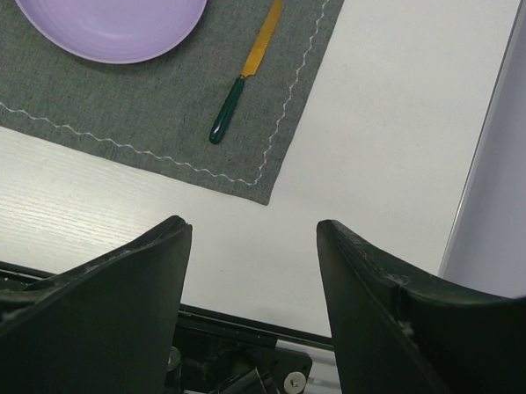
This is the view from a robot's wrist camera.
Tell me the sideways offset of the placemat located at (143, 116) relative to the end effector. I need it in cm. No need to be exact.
It's 13 centimeters to the left.
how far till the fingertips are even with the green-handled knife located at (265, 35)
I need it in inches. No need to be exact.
Close to 12 inches.
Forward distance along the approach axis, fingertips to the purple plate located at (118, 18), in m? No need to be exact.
0.29 meters ahead.
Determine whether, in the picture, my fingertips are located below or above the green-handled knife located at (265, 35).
In the picture, the fingertips are below the green-handled knife located at (265, 35).
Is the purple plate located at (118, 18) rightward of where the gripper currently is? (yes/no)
no
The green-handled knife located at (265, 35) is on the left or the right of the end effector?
Easy: right.
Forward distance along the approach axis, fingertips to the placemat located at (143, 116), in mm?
Estimated 222 millimeters.
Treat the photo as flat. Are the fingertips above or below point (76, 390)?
In the photo, the fingertips are above point (76, 390).
